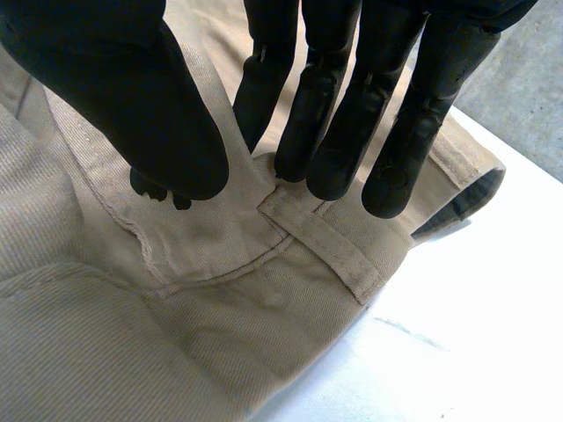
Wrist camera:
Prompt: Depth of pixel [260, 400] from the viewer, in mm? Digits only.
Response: 111

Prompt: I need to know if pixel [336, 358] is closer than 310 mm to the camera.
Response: Yes.

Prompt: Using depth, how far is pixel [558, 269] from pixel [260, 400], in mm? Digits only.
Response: 275

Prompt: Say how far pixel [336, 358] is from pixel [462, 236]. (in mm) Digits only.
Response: 158

